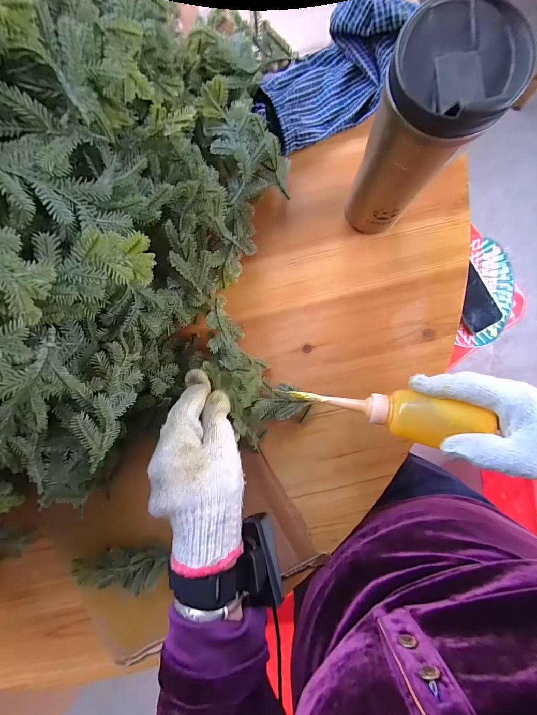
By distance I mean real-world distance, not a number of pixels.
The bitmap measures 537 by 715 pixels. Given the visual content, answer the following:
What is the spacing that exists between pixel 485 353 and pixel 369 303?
1.035 meters

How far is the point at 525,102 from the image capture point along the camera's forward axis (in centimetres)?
115.1

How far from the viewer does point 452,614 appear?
22.5cm

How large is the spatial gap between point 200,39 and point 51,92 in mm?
216

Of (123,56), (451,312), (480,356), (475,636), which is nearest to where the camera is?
(475,636)

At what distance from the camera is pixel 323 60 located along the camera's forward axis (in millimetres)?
381

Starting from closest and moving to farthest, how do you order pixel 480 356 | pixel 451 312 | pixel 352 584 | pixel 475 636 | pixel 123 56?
pixel 475 636 → pixel 123 56 → pixel 352 584 → pixel 451 312 → pixel 480 356

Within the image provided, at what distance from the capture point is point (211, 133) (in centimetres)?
32.8

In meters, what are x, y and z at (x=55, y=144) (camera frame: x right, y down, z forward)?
(-0.143, -0.144, 0.210)

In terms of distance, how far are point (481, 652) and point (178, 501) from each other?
216 mm

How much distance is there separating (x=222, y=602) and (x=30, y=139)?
358 mm

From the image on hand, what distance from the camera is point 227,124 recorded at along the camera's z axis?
1.063 ft

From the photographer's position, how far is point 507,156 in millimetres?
1196

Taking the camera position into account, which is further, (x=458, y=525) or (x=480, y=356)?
(x=480, y=356)

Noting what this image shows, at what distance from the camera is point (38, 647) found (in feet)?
1.311

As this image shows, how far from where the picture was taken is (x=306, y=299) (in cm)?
38.4

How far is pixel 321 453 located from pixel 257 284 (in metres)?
0.220

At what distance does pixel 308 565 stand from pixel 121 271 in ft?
1.219

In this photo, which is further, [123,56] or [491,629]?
[123,56]

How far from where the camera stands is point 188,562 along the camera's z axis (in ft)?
0.812

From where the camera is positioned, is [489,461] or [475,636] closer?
[475,636]

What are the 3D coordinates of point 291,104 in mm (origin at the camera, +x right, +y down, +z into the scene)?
(26, -290, 358)

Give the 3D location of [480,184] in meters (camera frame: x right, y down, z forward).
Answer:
(0.835, -0.683, 1.246)
